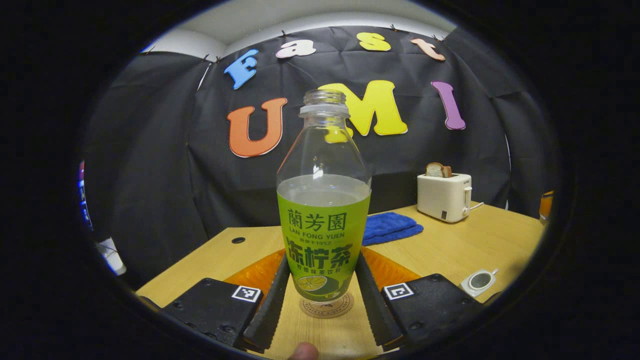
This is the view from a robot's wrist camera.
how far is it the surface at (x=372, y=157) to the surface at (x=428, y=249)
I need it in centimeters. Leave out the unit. 44
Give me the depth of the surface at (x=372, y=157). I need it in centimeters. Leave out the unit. 61
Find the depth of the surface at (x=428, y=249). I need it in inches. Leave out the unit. 11
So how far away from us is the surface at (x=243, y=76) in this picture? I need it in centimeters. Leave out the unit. 64
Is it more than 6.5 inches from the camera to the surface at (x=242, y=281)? no
